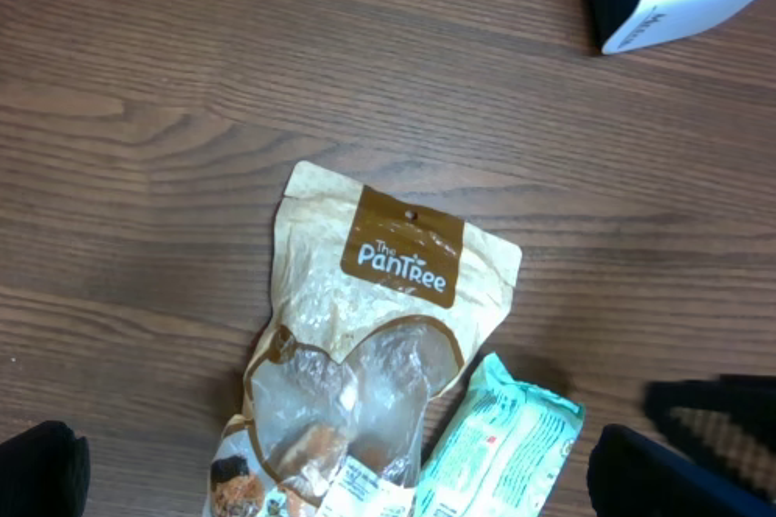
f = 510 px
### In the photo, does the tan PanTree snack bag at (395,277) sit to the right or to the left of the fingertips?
right

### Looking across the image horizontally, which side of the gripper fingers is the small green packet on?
right

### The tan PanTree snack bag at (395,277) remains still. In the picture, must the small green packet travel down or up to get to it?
up

